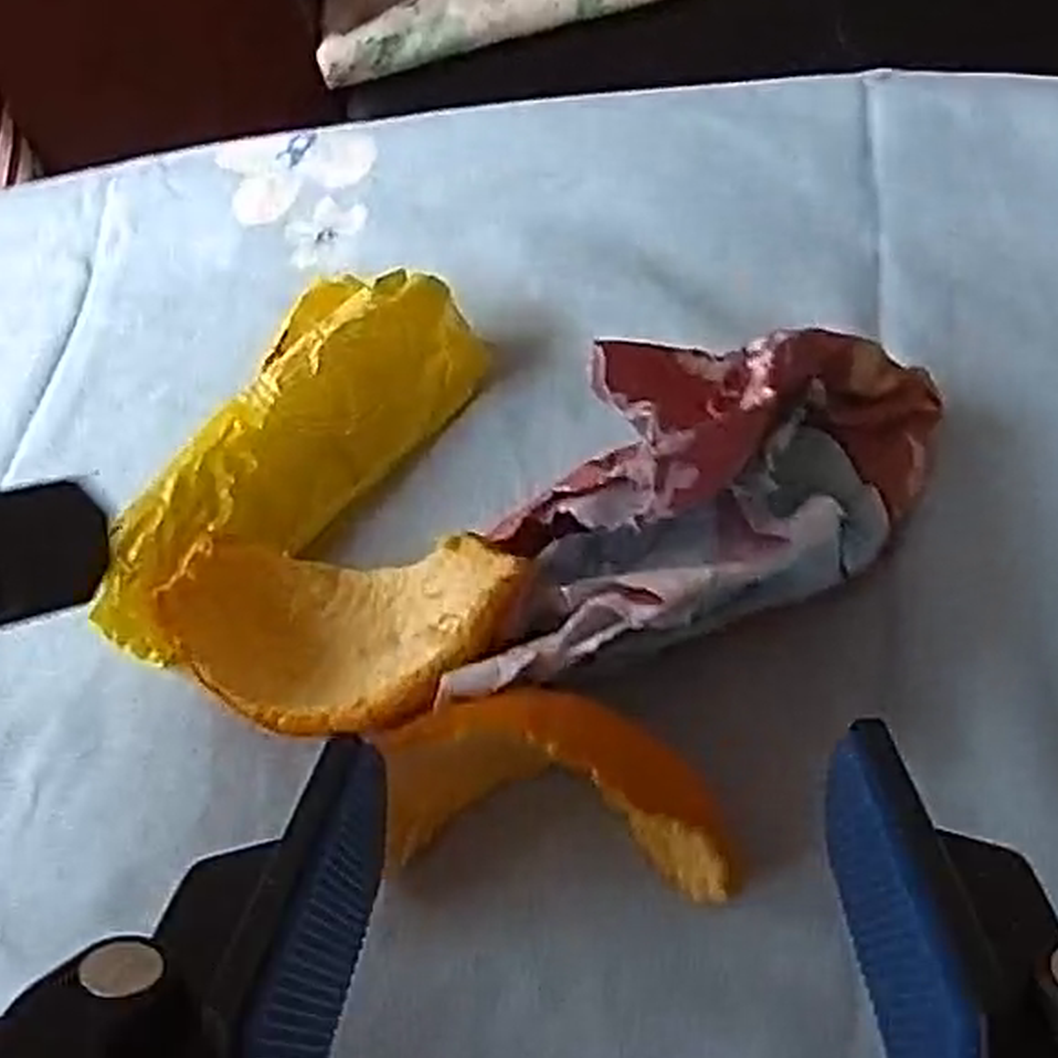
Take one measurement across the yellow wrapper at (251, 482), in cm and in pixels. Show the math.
Actual size ≈ 9.7 cm
Opposite edges: (102, 632), (447, 287)
Size in pixels = √((447 − 102)² + (632 − 287)²) = 488 px
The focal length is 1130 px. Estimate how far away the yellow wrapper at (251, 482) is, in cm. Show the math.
Distance = focal length × actual size / size in pixels = 1130 × 9.7 / 488 = 22.5 cm
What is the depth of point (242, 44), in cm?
55.0
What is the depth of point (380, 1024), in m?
0.152
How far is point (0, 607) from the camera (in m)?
0.135
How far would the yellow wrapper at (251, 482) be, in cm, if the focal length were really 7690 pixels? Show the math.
Distance = focal length × actual size / size in pixels = 7690 × 9.7 / 488 = 152.9 cm
